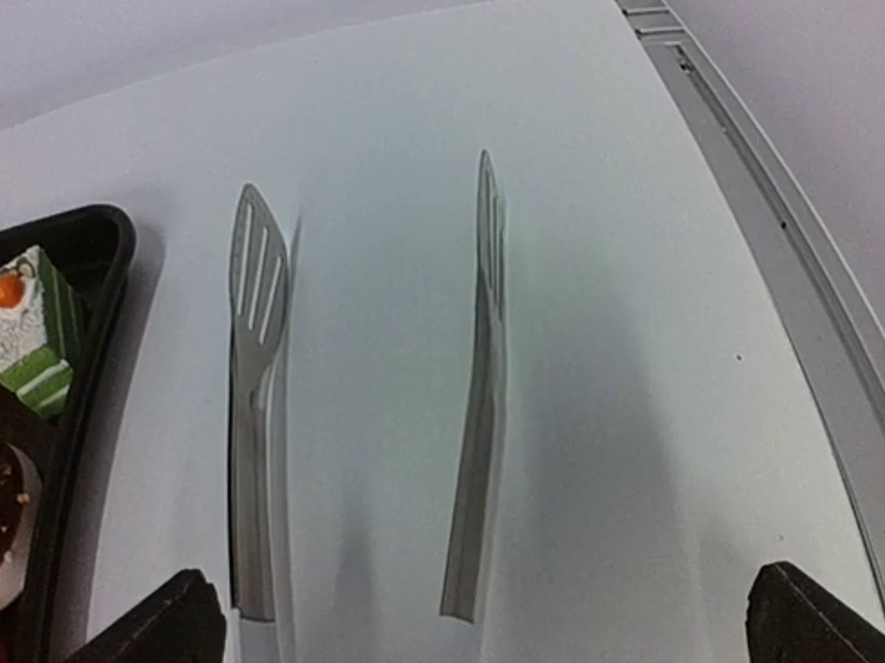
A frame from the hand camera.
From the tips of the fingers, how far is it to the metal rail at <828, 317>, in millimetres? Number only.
171

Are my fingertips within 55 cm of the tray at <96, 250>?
yep

